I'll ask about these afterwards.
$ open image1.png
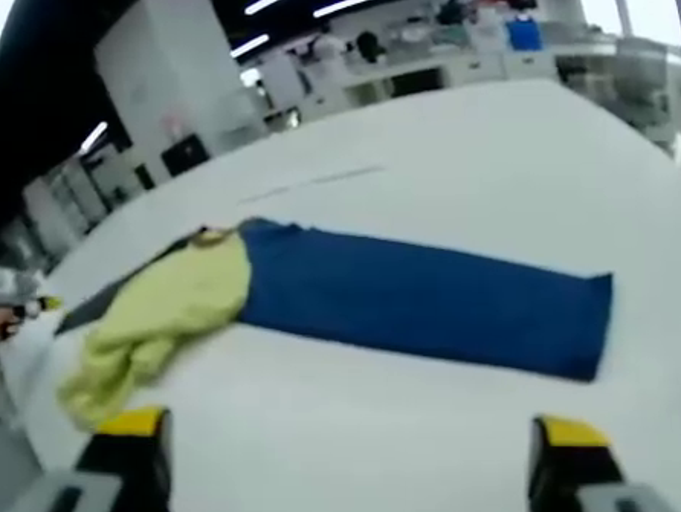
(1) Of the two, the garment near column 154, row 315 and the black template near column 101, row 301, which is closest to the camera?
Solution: the garment
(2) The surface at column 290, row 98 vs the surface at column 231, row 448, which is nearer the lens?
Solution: the surface at column 231, row 448
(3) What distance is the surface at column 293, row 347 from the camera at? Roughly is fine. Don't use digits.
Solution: twenty-four centimetres
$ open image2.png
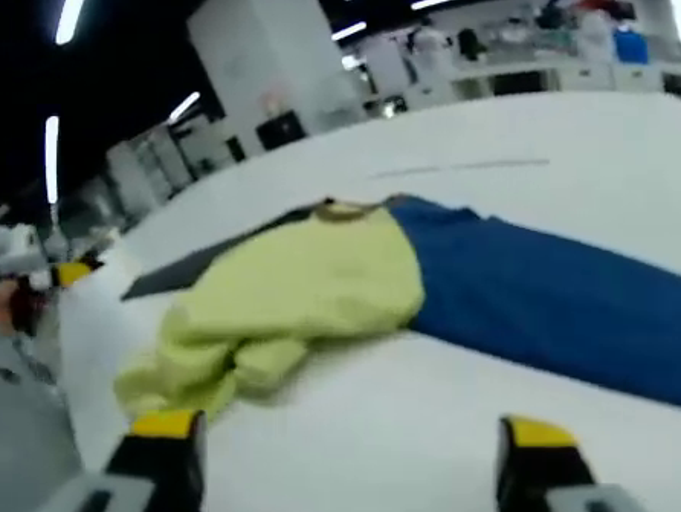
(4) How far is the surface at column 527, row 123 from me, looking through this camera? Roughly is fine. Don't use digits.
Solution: fifty-two centimetres
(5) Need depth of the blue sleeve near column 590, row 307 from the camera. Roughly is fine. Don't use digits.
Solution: fifteen centimetres
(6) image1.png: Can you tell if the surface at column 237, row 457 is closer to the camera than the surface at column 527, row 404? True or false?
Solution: false
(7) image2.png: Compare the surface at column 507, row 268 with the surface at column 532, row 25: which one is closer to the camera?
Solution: the surface at column 507, row 268
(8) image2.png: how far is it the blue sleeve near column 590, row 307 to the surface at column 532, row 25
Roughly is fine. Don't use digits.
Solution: six hundred forty centimetres
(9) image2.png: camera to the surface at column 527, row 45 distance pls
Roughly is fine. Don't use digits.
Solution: three hundred seventy-four centimetres
